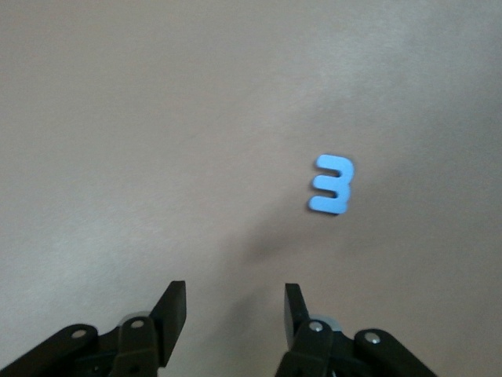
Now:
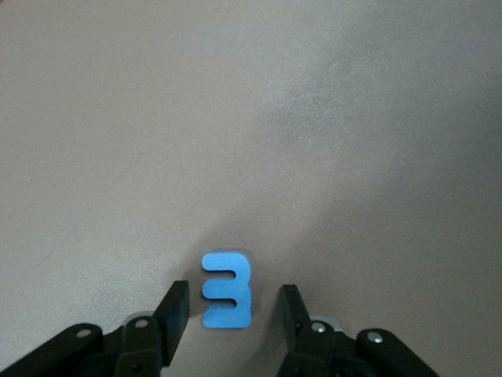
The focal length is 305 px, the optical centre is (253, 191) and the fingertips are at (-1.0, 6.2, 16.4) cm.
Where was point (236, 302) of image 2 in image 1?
[336, 195]
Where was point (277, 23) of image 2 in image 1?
out of view
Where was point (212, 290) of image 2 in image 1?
[320, 182]
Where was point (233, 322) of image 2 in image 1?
[332, 208]
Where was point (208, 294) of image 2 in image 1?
[316, 185]
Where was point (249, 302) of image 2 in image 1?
[347, 197]
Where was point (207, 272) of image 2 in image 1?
[318, 169]
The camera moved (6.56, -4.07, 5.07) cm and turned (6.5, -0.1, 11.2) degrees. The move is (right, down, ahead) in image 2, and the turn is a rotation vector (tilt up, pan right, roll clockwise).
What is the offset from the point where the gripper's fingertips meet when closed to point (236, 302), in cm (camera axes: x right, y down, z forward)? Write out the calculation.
Match in image 1: (336, 195)
Lens distortion: small
Without the rotation = (336, 195) rotated by (-6.5, 0.1, -11.2) degrees = (340, 213)
Disparity in x = 340 - 236 = 104 px
Pixels from centre = 340 - 253 = 87 px
Depth = (focal length * move right - pixels from centre * move ahead) / disparity = (305 * 6.56 - 87 * 5.07) / 104 = (2000.8 - 441.09) / 104 = 1559.71 / 104 = 15.0 cm
Right of the camera = (x - centre x) * depth / focal length = (236 - 253) * 15.0 / 305 = -0.8 cm
Down from the camera = (y - centre y) * depth / focal length = (302 - 191) * 15.0 / 305 = 5.5 cm
From the fingertips = (right, down, depth) - fingertips = (-0.8, 5.5, 15.0) - (-1.0, 6.2, 16.4) = (0.2, -0.7, -1.4) cm
Would the fingertips close on that exact spot? yes
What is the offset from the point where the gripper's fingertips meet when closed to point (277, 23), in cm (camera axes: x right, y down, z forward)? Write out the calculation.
Match in image 1: out of view, so can't triangulate
Estimated depth ≈ 16.5 cm
Right of the camera = (x - centre x) * depth / focal length = (277 - 253) * 16.5 / 305 = 1.3 cm
Down from the camera = (y - centre y) * depth / focal length = (23 - 191) * 16.5 / 305 = -9.1 cm
From the fingertips = (right, down, depth) - fingertips = (1.3, -9.1, 16.5) - (-1.0, 6.2, 16.4) = (2.3, -15.3, 0.1) cm
Would the fingertips close on that exact spot? no
